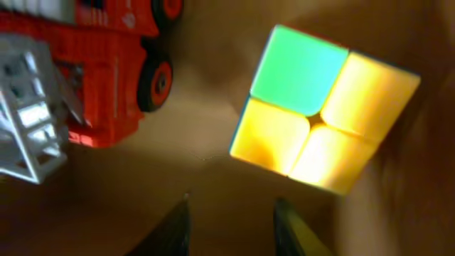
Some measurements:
Prompt: Is the list [the multicoloured cube located at (320, 82), the red toy truck] already sorted by image x from smallest to largest, with x growing rightward?
Response: no

Prompt: In a mirror-image copy of the picture, is the red toy truck farther right than the multicoloured cube located at (320, 82)?
Response: yes

